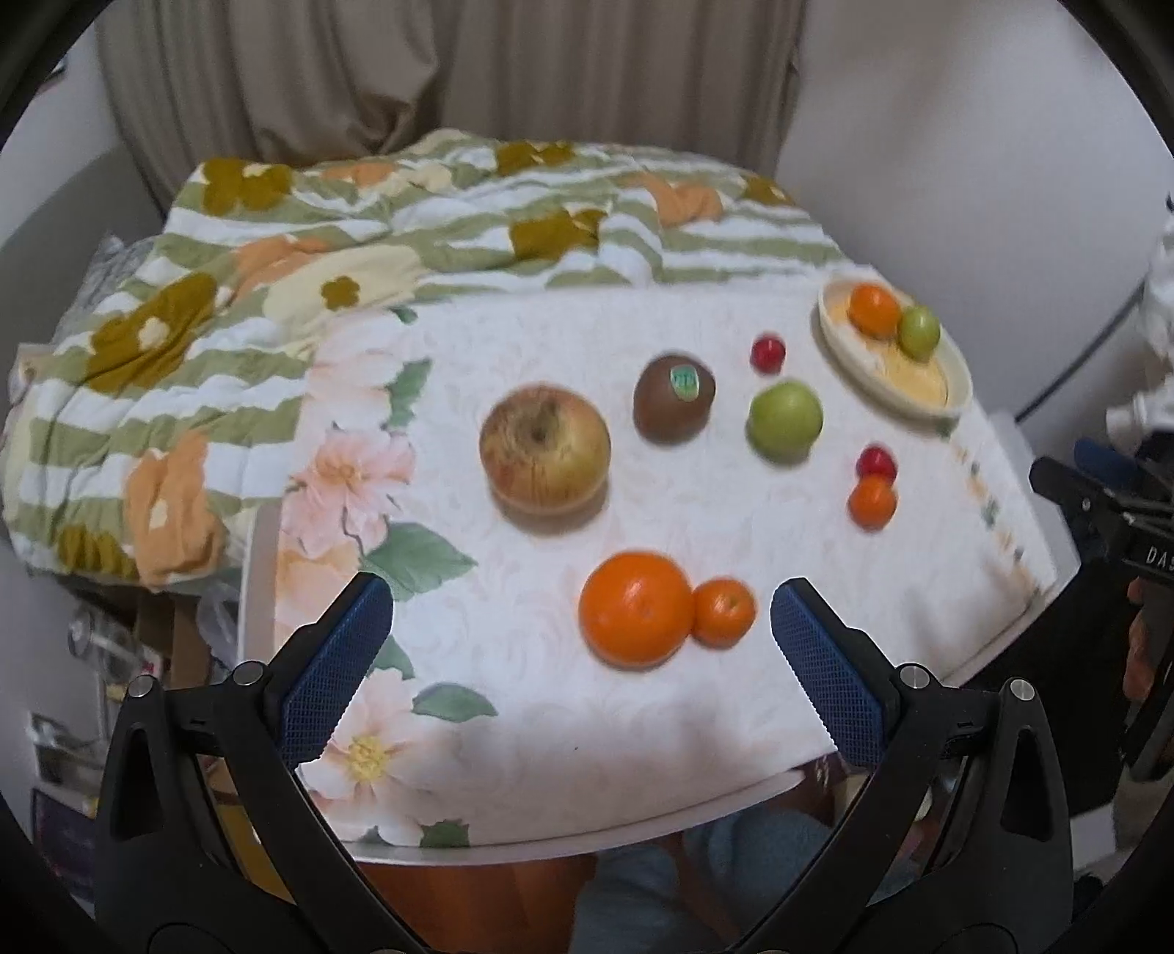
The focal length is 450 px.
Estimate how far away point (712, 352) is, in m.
0.361
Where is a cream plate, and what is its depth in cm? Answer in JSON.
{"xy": [954, 382], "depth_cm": 35.8}
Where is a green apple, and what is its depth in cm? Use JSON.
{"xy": [785, 422], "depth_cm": 27.5}
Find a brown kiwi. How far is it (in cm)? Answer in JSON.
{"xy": [674, 398], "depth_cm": 28.1}
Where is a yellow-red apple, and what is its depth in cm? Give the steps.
Position in the image: (545, 448)
Edges: (544, 384), (546, 517)
Apparent size = √((546 - 544)² + (517 - 384)²) = 133 px
True size ≈ 7.1 cm
Depth = focal length × true size / apparent size = 450 × 7.1 / 133 = 24.0 cm
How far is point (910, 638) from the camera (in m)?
0.228
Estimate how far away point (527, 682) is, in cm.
21.0
